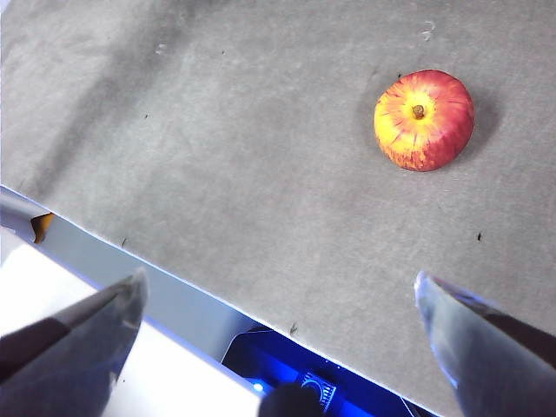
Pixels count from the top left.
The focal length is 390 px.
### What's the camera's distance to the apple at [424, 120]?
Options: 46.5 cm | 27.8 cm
27.8 cm

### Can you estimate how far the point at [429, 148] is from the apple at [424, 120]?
2.0 cm.

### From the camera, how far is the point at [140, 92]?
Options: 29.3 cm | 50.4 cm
50.4 cm

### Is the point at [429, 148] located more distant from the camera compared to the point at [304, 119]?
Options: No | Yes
No

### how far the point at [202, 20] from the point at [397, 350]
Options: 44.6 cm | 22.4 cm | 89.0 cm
44.6 cm

